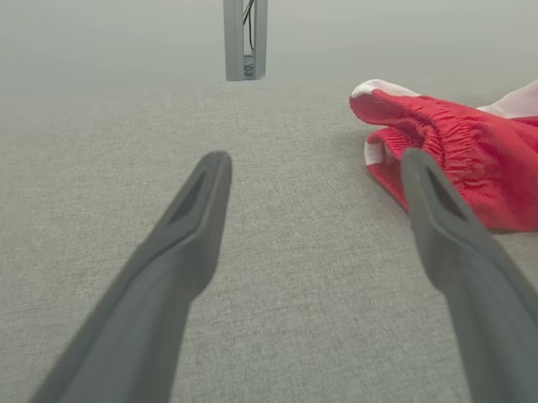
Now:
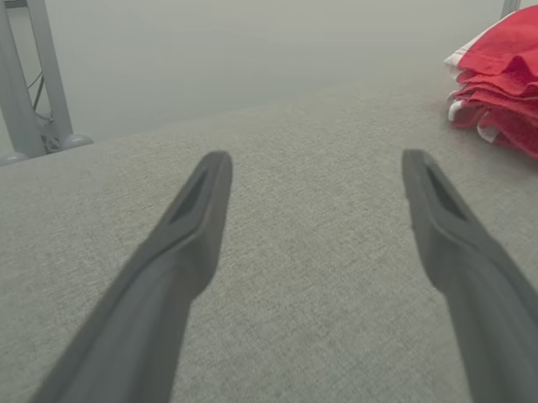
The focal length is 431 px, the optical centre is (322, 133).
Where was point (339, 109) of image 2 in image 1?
[476, 83]
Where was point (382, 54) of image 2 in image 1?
[531, 53]
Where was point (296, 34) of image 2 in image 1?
[453, 23]
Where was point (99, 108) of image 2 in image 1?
[286, 57]
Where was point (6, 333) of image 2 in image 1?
[264, 151]
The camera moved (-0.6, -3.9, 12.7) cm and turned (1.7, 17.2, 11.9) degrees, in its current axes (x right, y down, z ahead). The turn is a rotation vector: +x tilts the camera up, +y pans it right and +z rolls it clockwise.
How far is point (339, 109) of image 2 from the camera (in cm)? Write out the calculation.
Match in image 1: (476, 83)
Lens distortion: small
Corrected for the turn = (476, 83) rotated by (-1.7, -17.2, -11.9) degrees = (330, 82)
Shift in y = 82 - 109 = -27 px
Pixels from centre = 82 - 133 = -51 px
Depth = (focal length · move down - pixels from centre · move ahead) / shift = (431 · (-3.9) - (-51) · 12.7) / (-27) = (-1680.9 - (-647.7)) / (-27) = -1033.2 / (-27) = 38.3 cm
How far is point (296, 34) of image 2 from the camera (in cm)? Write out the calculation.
Match in image 1: (453, 23)
Lens distortion: small
Corrected for the turn = (453, 23) rotated by (-1.7, -17.2, -11.9) degrees = (297, 30)
Shift in y = 30 - 34 = -4 px, too small to triangulate
Estimated depth ≈ 72.3 cm
